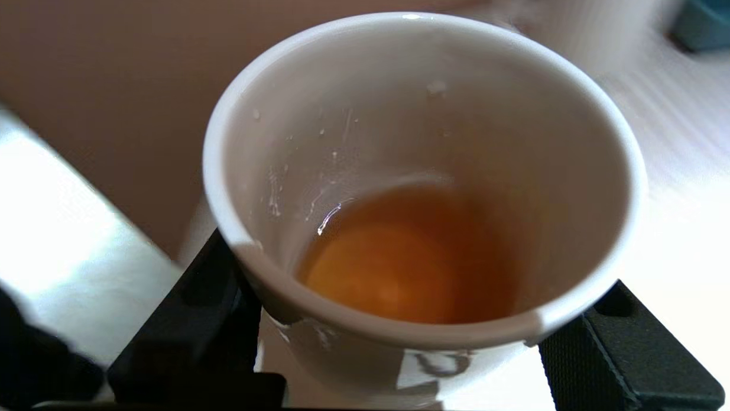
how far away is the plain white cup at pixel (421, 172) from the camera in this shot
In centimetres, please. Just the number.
13.8
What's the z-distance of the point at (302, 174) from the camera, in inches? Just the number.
4.8
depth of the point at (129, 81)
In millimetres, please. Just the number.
370
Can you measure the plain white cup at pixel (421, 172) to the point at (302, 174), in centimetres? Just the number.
4.3
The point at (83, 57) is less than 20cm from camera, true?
no
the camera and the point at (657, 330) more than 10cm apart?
no
